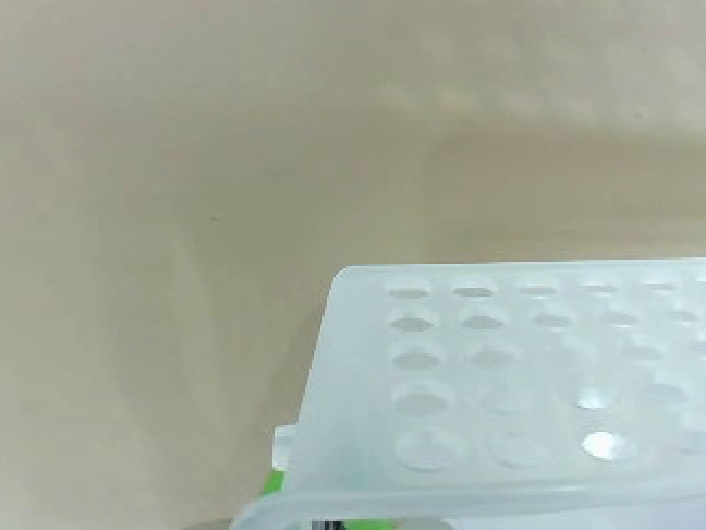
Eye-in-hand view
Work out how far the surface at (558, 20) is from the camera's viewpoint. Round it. about 6 in
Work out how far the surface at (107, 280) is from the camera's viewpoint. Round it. about 7 in
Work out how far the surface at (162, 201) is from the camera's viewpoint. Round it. about 7 in
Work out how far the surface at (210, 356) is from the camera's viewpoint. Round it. about 7 in
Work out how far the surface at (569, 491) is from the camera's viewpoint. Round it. about 4 in
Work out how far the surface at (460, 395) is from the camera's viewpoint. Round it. about 4 in
